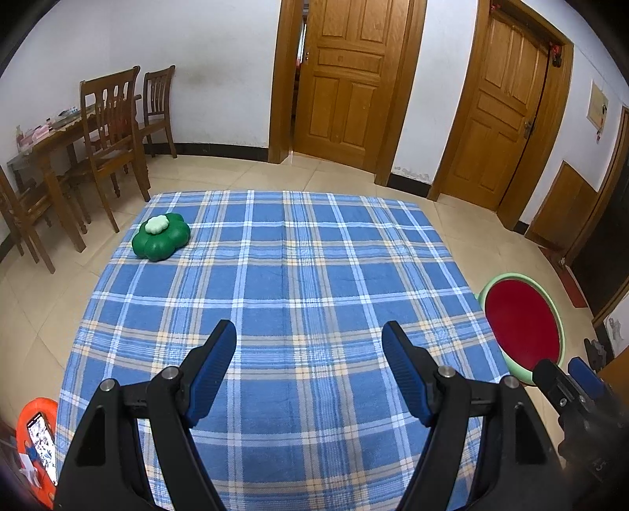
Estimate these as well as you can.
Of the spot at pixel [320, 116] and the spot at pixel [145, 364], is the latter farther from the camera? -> No.
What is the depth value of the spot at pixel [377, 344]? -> Depth: 24.8 centimetres.
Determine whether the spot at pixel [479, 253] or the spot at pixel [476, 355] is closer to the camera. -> The closer one is the spot at pixel [476, 355].
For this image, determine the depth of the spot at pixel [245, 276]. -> The depth is 29.8 centimetres.
